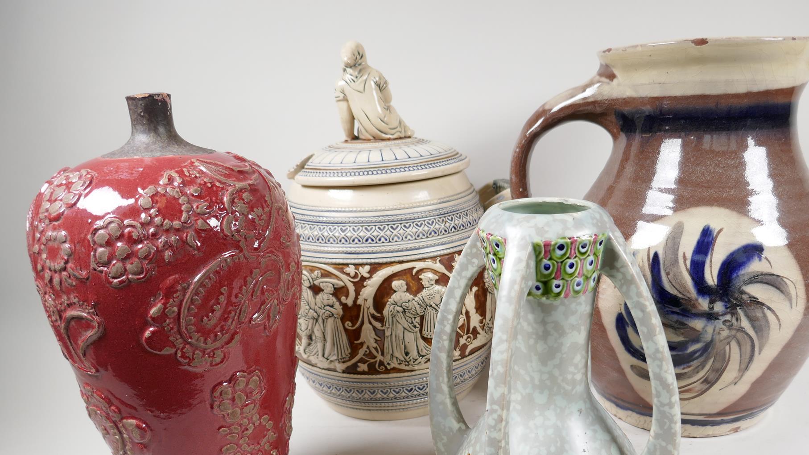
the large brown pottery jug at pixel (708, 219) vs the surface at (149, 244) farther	The large brown pottery jug at pixel (708, 219)
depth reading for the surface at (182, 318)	58.8 cm
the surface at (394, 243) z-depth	77.5 cm
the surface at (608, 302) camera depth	76.8 cm
